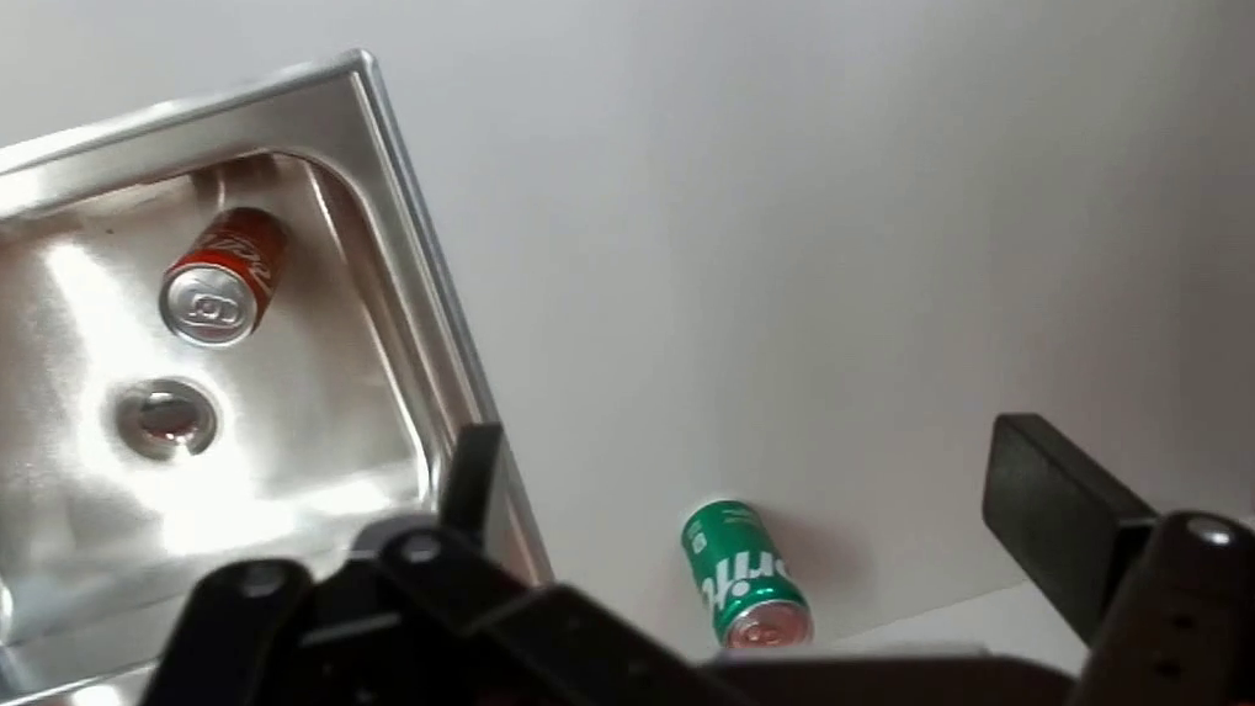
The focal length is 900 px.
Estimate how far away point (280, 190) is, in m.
0.58
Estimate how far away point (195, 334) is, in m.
0.52
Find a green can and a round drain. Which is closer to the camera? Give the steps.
Green can: at (758, 606), depth ≈ 52.0 cm
Round drain: at (166, 421), depth ≈ 64.9 cm
Comparison: 52.0 < 64.9
Closer: green can
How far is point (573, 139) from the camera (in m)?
0.49
